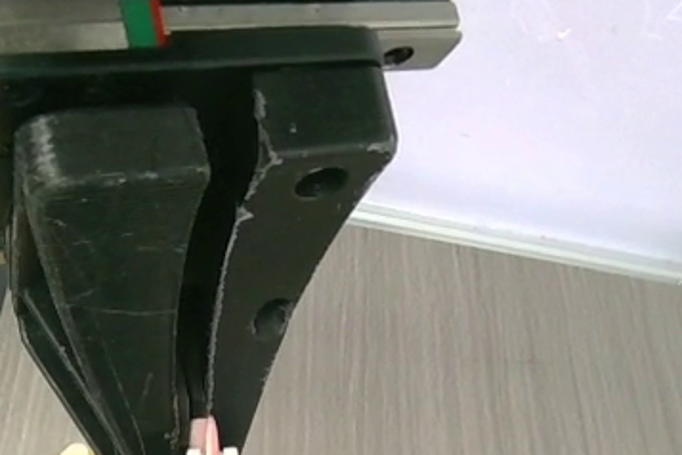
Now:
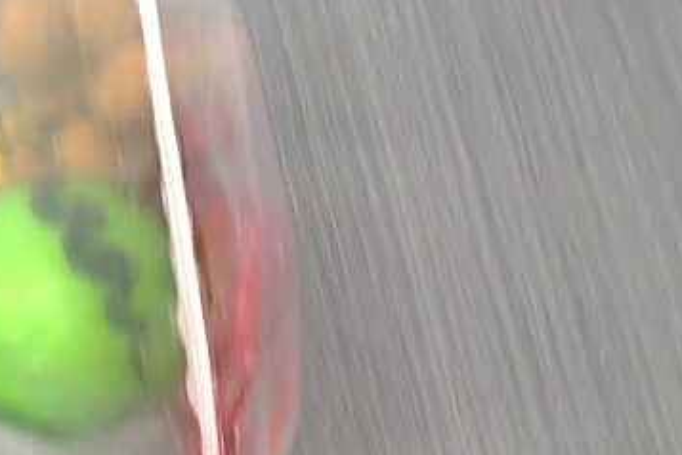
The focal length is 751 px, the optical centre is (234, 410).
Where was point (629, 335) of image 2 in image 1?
out of view
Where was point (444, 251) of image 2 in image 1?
out of view
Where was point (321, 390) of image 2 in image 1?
out of view
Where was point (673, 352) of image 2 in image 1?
out of view
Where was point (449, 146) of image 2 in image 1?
out of view
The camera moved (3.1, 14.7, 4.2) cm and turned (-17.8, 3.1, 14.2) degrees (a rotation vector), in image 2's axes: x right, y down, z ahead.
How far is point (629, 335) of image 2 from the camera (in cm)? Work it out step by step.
Match in image 1: out of view, so can't triangulate
Estimated depth: about 46.5 cm
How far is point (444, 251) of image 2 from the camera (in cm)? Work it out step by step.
Match in image 1: out of view, so can't triangulate
Estimated depth: about 45.9 cm
